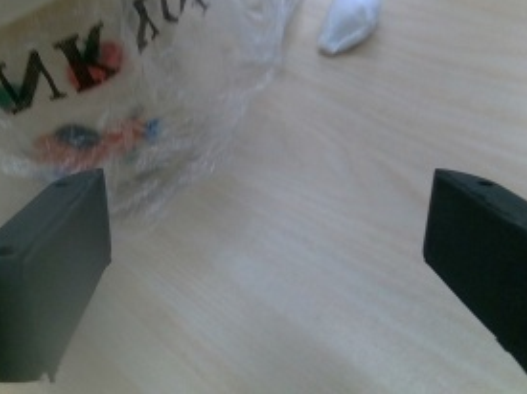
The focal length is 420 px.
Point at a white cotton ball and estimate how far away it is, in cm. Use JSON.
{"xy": [351, 20], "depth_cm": 25.2}
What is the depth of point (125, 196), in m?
0.210
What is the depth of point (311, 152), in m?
0.224
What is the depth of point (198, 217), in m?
0.210
